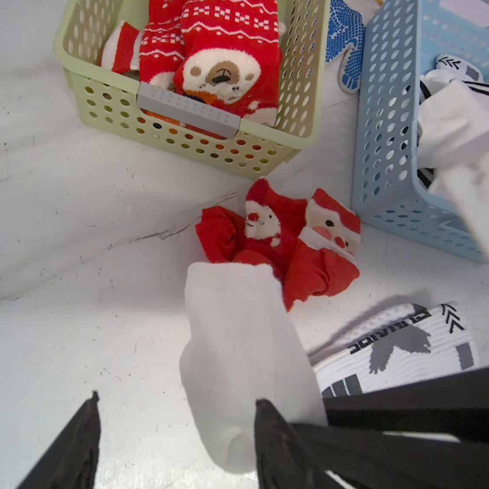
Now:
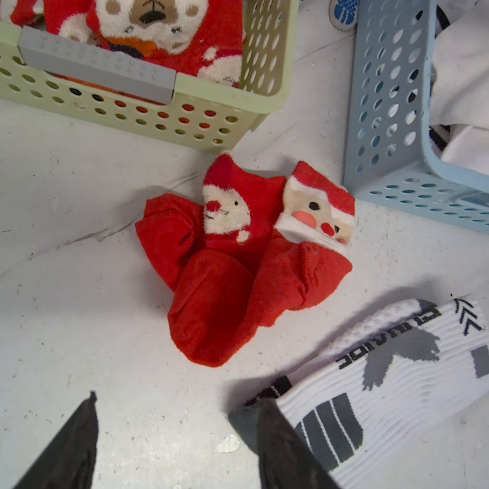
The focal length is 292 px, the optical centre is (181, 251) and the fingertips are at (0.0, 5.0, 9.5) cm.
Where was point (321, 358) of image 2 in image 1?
[335, 346]
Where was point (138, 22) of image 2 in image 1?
[210, 82]
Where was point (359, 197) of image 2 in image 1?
[363, 221]
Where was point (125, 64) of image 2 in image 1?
[207, 110]
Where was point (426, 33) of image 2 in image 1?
[413, 100]
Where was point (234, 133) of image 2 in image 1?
[271, 163]
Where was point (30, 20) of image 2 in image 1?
[125, 73]
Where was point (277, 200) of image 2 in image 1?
[301, 217]
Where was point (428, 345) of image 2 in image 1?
[421, 340]
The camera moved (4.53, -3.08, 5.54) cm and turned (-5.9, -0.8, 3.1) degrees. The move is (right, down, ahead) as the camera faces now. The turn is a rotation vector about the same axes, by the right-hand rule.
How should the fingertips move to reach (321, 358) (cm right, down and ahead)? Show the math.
Same point in image 1: (335, 346)
Lens distortion: small
Without the rotation = (335, 346) rotated by (5.9, 0.8, -3.1) degrees = (340, 306)
Parallax in y = 306 − 358 = -52 px
Pixels from centre = 306 − 251 = 55 px
Depth = (focal length × move down − pixels from centre × move ahead) / parallax = (292 × (-3.08) − 55 × 5.54) / (-52) = (-899.36 − 304.7) / (-52) = -1204.06 / (-52) = 23.2 cm
Right of the camera ≈ 11.1 cm
Down from the camera ≈ 8.0 cm
Offset = (right, down, depth) − fingertips = (11.1, 8.0, 23.2) − (0.0, 5.0, 9.5) = (11.1, 3.0, 13.7) cm
Would the fingertips close on that exact spot? no
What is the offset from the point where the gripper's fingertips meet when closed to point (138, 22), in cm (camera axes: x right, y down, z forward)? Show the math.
Same point in image 1: (210, 82)
Lens distortion: small
Without the rotation = (210, 82) rotated by (5.9, 0.8, -3.1) degrees = (206, 37)
Parallax in x = 206 − 138 = 68 px
Pixels from centre = 206 − 181 = 25 px
Depth = (focal length × move right − pixels from centre × move ahead) / parallax = (292 × 4.53 − 25 × 5.54) / 68 = (1322.76 − 138.5) / 68 = 1184.26 / 68 = 17.4 cm
Right of the camera ≈ -2.5 cm
Down from the camera ≈ -12.8 cm
Offset = (right, down, depth) − fingertips = (-2.5, -12.8, 17.4) − (0.0, 5.0, 9.5) = (-2.5, -17.8, 7.9) cm
Would the fingertips close on that exact spot? no
